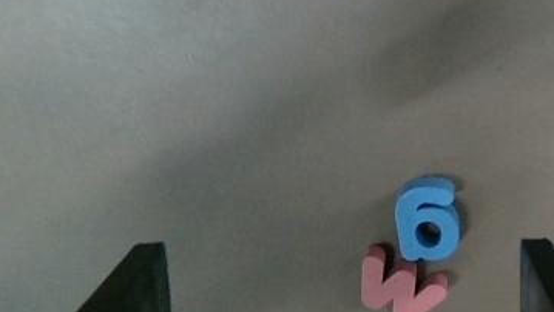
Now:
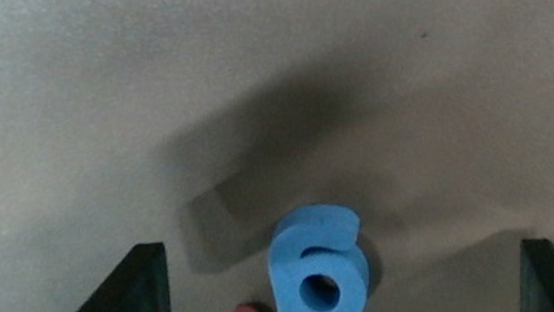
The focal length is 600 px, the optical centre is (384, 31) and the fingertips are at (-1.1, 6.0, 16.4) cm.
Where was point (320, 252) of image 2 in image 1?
[429, 207]
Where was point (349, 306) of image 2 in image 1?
[448, 244]
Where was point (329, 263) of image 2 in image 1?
[435, 214]
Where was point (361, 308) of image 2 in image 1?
[456, 245]
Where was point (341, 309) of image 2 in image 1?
[442, 246]
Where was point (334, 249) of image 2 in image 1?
[438, 205]
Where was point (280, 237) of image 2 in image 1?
[403, 196]
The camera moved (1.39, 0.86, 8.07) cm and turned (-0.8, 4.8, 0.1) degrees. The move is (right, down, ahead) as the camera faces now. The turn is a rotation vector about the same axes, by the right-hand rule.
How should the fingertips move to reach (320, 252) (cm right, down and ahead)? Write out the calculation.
In image 1: (429, 207)
Lens distortion: small
Corrected for the turn = (429, 207) rotated by (0.8, -4.8, -0.1) degrees = (379, 197)
Parallax in x = 379 − 320 = 59 px
Pixels from centre = 379 − 384 = -5 px
Depth = (focal length × move right − pixels from centre × move ahead) / parallax = (600 × 1.39 − (-5) × 8.07) / 59 = (834 − (-40.35)) / 59 = 874.35 / 59 = 14.8 cm
Right of the camera = (x − centre x) × depth / focal length = (320 − 384) × 14.8 / 600 = -1.6 cm
Down from the camera = (y − centre y) × depth / focal length = (252 − 31) × 14.8 / 600 = 5.5 cm
Offset = (right, down, depth) − fingertips = (-1.6, 5.5, 14.8) − (-1.1, 6.0, 16.4) = (-0.5, -0.5, -1.6) cm
Would closing now pinch that exact spot? yes
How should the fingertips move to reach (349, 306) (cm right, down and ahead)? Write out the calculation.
In image 1: (448, 244)
Lens distortion: small
Corrected for the turn = (448, 244) rotated by (0.8, -4.8, -0.1) degrees = (398, 233)
Parallax in y = 233 − 306 = -73 px
Pixels from centre = 233 − 31 = 202 px
Depth = (focal length × move down − pixels from centre × move ahead) / parallax = (600 × 0.86 − 202 × 8.07) / (-73) = (516 − 1630.14) / (-73) = -1114.14 / (-73) = 15.3 cm
Right of the camera = (x − centre x) × depth / focal length = (349 − 384) × 15.3 / 600 = -0.9 cm
Down from the camera = (y − centre y) × depth / focal length = (306 − 31) × 15.3 / 600 = 7.0 cm
Offset = (right, down, depth) − fingertips = (-0.9, 7.0, 15.3) − (-1.1, 6.0, 16.4) = (0.2, 1.0, -1.1) cm
Would closing now pinch that exact spot? yes
